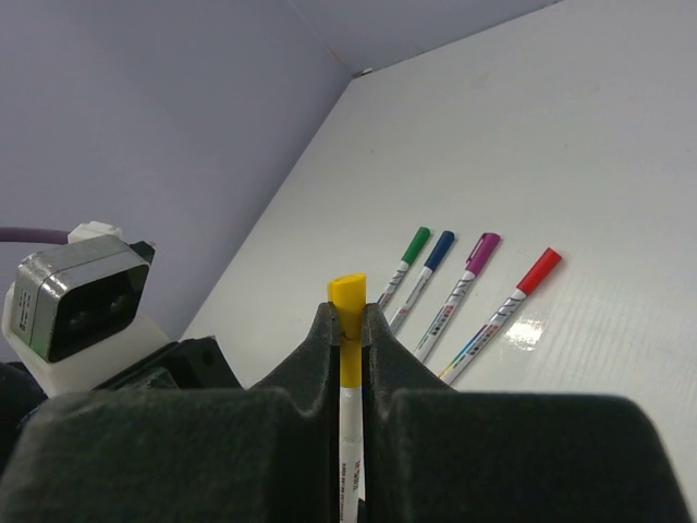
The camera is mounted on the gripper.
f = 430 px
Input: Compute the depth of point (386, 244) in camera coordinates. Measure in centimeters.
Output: 48.3 centimeters.
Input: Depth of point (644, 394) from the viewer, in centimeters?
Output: 23.9 centimeters.
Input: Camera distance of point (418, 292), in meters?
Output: 0.401 meters.
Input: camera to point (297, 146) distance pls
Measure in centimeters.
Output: 85.2 centimeters.
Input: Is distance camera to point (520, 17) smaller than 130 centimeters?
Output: Yes.
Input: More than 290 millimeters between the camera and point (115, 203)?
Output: Yes.
